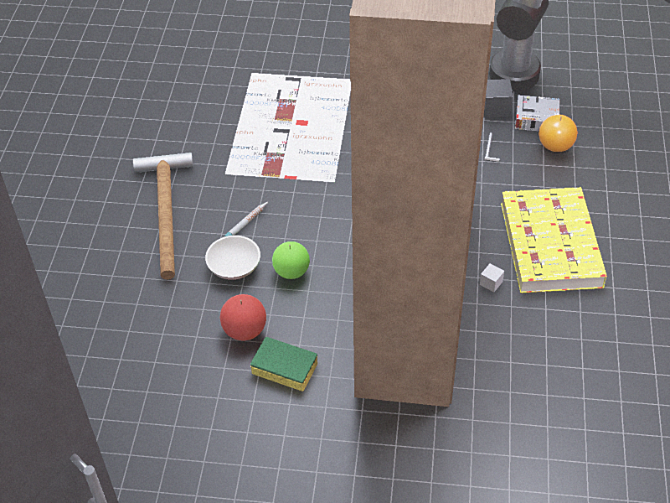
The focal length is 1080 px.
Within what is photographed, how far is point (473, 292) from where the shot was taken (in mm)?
1863

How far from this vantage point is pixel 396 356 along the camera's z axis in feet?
5.350

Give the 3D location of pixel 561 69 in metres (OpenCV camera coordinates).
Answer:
(0.469, -0.377, 2.245)

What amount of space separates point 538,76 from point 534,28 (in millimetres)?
156

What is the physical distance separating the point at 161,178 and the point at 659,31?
1112mm

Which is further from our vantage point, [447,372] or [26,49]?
[26,49]

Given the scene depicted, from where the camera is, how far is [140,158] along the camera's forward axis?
6.755 feet

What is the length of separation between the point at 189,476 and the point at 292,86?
90.4 centimetres

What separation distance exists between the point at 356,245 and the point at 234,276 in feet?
1.512

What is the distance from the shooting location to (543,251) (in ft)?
6.167

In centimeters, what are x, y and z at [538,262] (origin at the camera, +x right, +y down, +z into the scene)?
(35.0, 1.9, 186.4)

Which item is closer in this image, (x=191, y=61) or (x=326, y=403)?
(x=326, y=403)

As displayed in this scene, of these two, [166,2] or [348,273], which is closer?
[348,273]

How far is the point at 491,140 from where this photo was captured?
2105 millimetres

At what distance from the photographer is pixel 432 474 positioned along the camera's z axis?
163.7cm

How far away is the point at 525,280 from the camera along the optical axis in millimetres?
1839

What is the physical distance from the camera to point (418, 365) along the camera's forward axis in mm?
1641

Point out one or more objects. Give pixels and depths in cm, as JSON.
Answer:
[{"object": "marker", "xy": [246, 220], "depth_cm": 197.0}]
